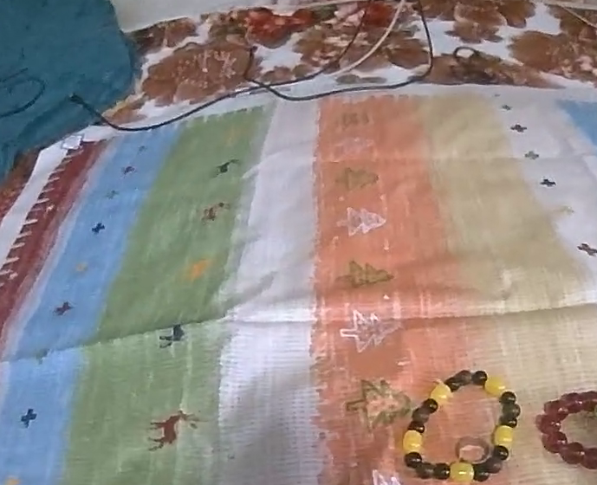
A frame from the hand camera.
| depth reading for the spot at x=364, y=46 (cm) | 82.9 |
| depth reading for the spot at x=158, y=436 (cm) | 33.2 |
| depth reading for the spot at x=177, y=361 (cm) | 37.9 |
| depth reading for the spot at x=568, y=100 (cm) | 66.7 |
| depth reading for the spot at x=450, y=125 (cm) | 61.1 |
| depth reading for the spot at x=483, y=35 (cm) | 82.6 |
